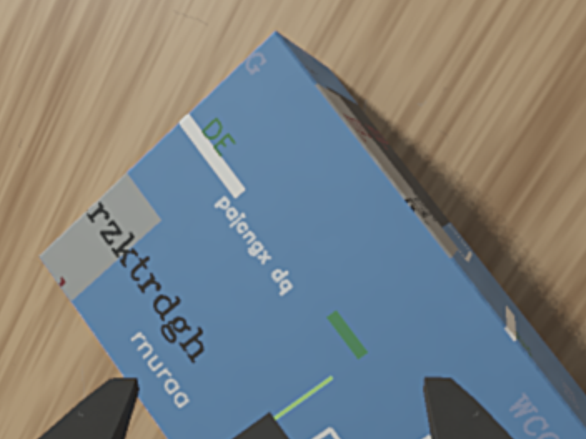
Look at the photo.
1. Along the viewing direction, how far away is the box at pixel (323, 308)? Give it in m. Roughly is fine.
Looks like 0.20 m.
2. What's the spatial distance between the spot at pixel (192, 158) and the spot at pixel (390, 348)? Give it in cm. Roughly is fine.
Around 9 cm.
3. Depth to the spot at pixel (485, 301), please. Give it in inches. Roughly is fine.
Roughly 7 in.
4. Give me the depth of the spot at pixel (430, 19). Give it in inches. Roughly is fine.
That's 10 in.
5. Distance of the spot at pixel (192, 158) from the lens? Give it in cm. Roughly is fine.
Somewhere near 22 cm.
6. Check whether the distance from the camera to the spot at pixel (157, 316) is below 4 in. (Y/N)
N.
